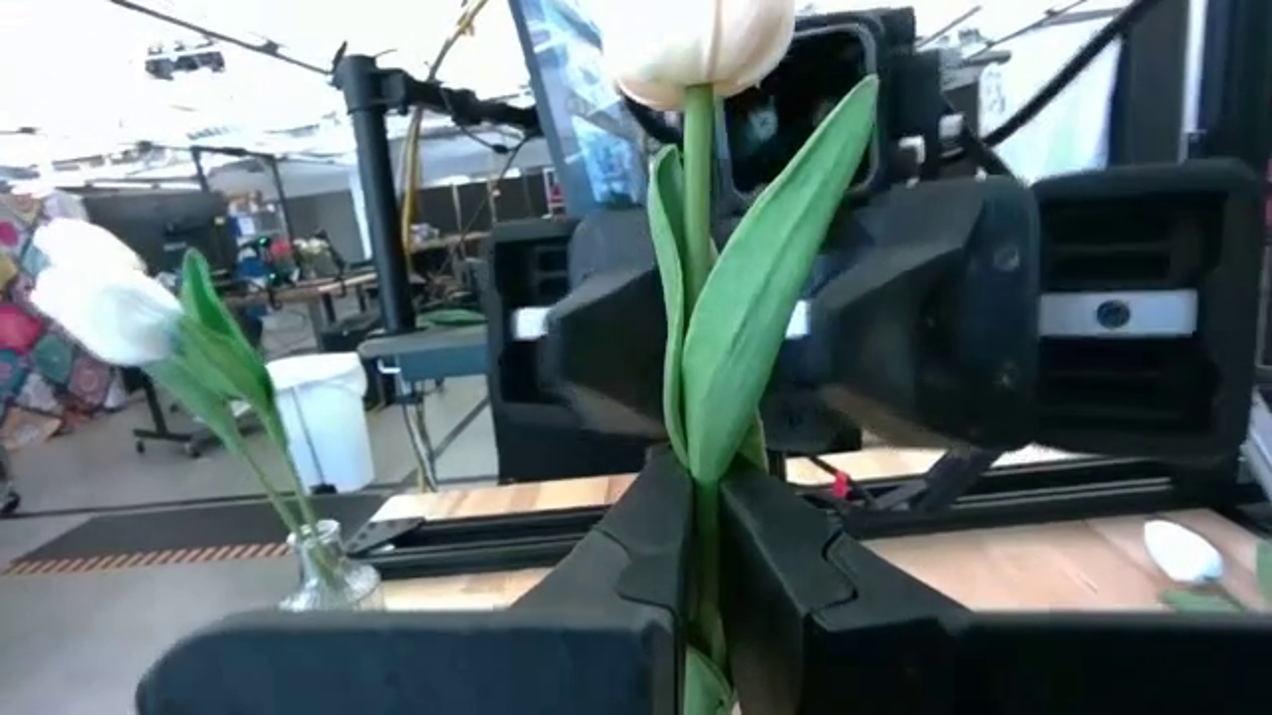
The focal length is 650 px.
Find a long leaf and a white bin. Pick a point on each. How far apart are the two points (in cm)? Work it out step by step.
Long leaf: at (736, 336), depth ≈ 9.2 cm
White bin: at (320, 380), depth ≈ 275.4 cm
Difference across the image ≈ 139.5 cm
Depth difference = 275.4 − 9.2 = 266.2 cm
Straight-line distance = √(difference across the image² + depth difference²) = √(139.5² + 266.2²) = 300.5 cm
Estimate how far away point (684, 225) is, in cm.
10.1
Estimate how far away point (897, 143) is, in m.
0.17
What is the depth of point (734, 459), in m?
0.10
